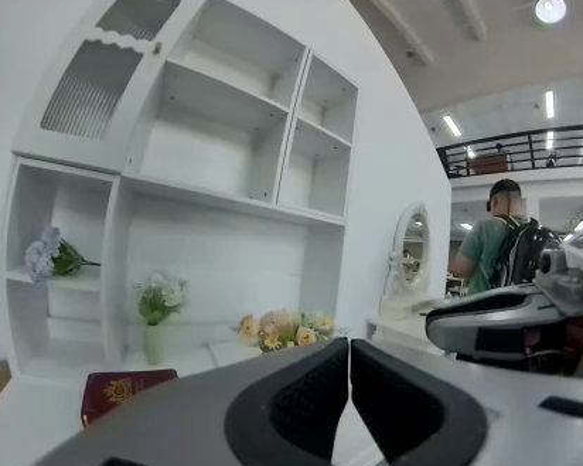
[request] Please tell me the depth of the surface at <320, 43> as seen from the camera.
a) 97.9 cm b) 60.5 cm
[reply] a) 97.9 cm
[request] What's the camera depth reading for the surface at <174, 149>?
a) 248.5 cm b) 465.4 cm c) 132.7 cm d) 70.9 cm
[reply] d) 70.9 cm
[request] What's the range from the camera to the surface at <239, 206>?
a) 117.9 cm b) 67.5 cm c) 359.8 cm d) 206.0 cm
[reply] b) 67.5 cm
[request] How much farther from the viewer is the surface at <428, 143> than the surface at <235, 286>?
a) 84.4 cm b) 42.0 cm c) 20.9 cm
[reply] a) 84.4 cm
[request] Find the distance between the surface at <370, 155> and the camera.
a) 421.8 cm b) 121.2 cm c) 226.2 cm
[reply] b) 121.2 cm
